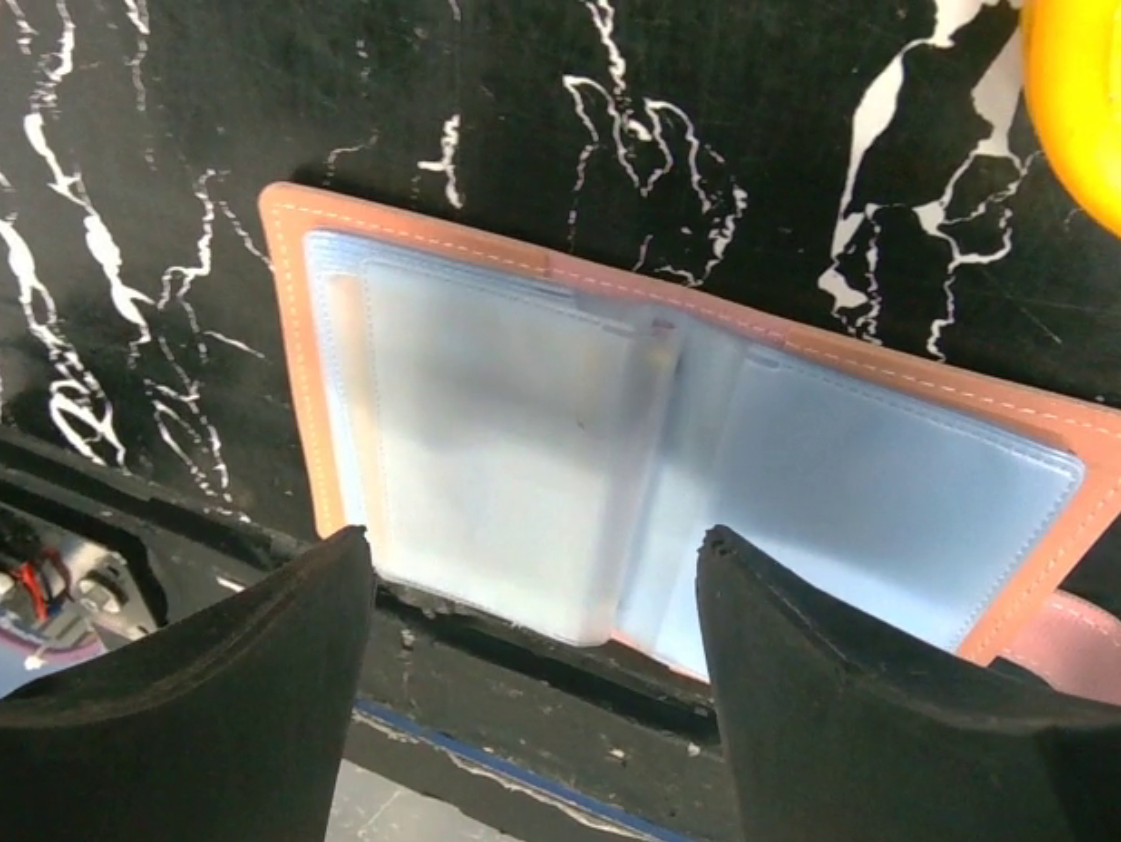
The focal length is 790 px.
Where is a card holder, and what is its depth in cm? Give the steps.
Pixel: (570, 425)
Opposite edges: (327, 402), (1012, 571)
Apparent span = sqrt((1012 - 327)**2 + (571 - 402)**2) = 706 px
True span ~ 13.9 cm
Depth = focal length * true span / apparent span = 790 * 13.9 / 706 = 15.6 cm
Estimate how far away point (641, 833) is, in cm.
27.8
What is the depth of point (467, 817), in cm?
33.4
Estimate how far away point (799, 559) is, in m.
0.152
